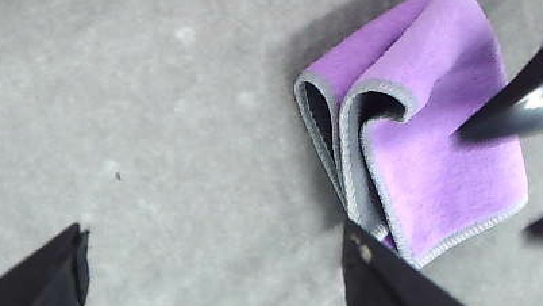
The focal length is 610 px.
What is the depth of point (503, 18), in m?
0.382
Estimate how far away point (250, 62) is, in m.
0.301
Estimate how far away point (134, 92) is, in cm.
27.3
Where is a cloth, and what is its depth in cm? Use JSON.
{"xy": [386, 99], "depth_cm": 29.7}
